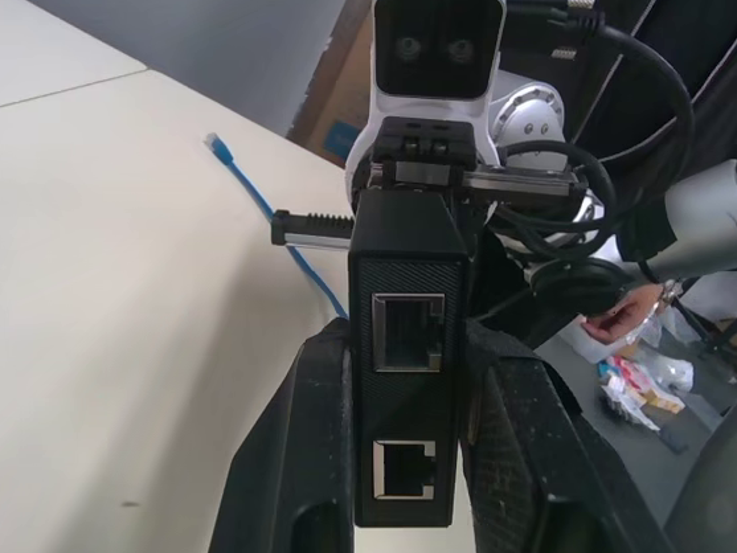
**Question:** Work out how far the small black box near [410, 334] is from the spot at [361, 500]. [metres] Digits only.
**Answer:** 0.032

**Question:** Give me the range from the camera to the spot at [379, 310]. [metres] Digits only.
**Answer:** 0.086

**Question:** Please verify whether the lens is less than 0.2 metres from the small black box near [410, 334].
**Answer:** Yes

